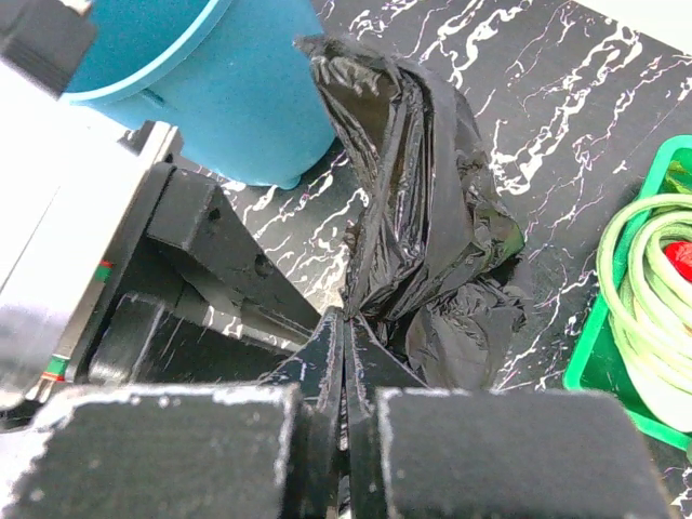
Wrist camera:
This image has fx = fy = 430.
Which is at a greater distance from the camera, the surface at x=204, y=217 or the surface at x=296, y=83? The surface at x=296, y=83 sits farther back.
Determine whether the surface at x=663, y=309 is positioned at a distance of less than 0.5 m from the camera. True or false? True
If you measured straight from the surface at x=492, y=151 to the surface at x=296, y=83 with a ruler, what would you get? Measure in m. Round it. About 0.23 m apart.
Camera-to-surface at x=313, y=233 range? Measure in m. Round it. That's 0.53 m.
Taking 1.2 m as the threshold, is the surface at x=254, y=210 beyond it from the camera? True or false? False
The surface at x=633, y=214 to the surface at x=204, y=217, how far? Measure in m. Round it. Looks like 0.36 m.
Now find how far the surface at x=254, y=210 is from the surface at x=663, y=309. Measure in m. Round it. ~0.45 m
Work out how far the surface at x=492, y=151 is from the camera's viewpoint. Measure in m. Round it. I'd say 0.47 m.
